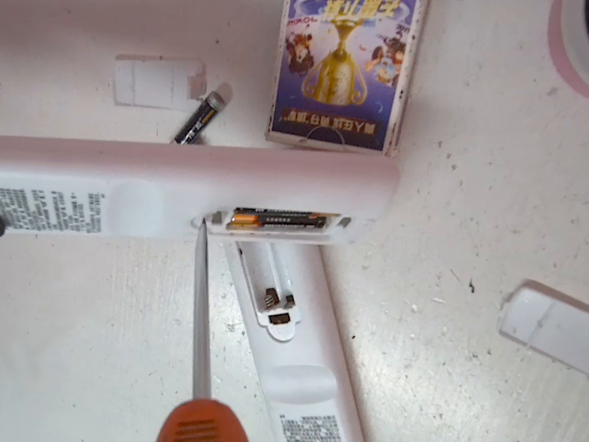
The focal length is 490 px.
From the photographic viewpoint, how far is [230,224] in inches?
7.68

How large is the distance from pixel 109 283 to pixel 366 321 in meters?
0.173

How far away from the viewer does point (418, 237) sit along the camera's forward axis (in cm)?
24.6

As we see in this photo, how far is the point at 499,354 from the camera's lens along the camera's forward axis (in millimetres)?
243

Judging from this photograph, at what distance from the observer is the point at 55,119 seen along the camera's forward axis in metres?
0.304

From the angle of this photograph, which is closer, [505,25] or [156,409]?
[505,25]

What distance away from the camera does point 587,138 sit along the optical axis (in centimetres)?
21.9

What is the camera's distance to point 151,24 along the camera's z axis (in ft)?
0.886

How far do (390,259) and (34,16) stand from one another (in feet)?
0.842

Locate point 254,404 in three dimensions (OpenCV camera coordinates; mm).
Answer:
(-26, 108, 295)

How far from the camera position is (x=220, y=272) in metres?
0.285

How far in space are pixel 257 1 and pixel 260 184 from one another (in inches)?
4.38

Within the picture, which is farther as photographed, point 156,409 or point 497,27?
point 156,409

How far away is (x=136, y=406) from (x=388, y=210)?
22.0 cm

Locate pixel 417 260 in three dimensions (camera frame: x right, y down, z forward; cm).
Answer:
(5.7, 1.9, 24.8)

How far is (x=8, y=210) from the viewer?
170 mm

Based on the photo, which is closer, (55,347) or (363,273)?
(363,273)
